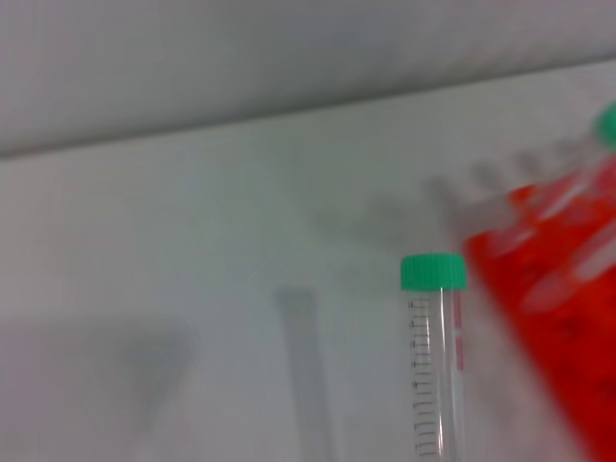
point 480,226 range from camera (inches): 11.9
